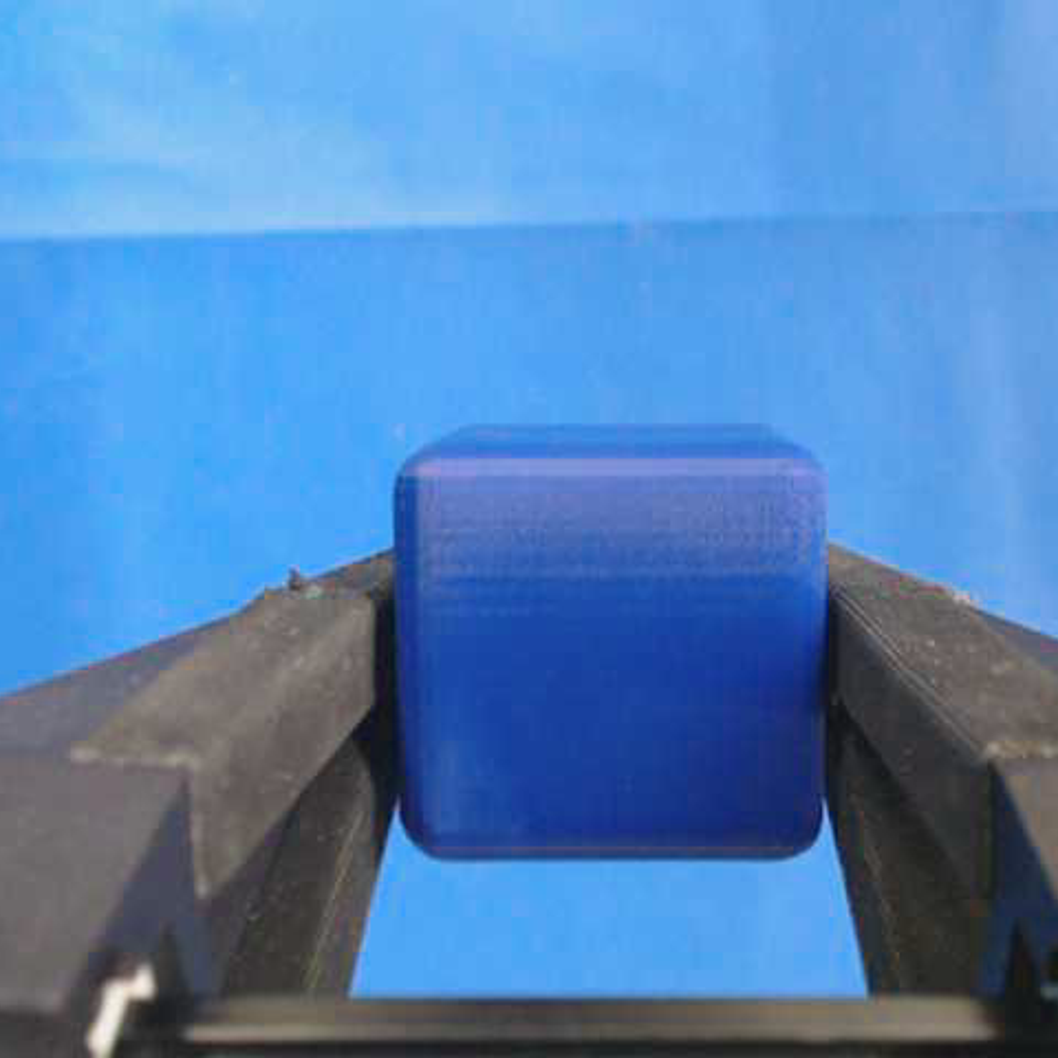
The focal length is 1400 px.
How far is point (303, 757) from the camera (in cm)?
12.1
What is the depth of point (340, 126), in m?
0.34
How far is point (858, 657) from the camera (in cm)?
13.1
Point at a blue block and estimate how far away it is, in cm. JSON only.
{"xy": [611, 640], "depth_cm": 13.5}
